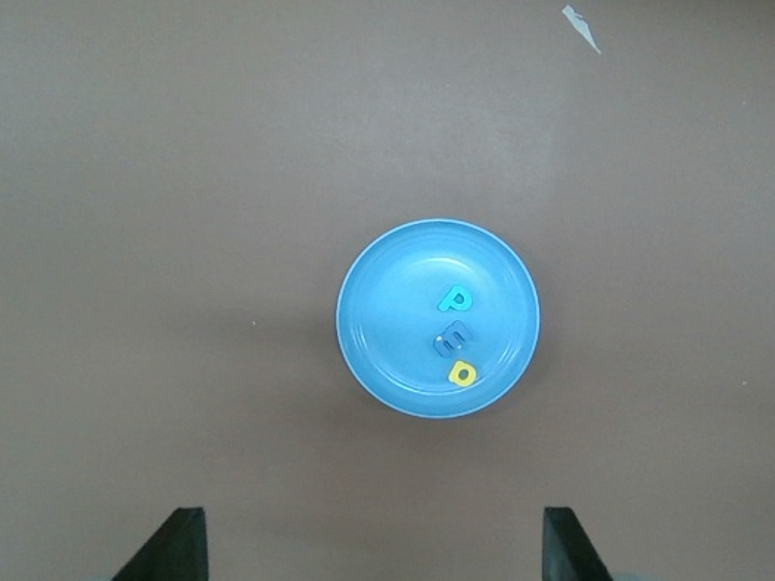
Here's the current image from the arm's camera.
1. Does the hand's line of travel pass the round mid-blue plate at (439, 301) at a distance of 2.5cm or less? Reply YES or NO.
NO
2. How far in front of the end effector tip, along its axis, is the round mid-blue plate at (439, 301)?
16.3in along the approach axis.
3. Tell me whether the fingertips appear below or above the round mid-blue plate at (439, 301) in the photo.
The fingertips appear below the round mid-blue plate at (439, 301) in the photo.
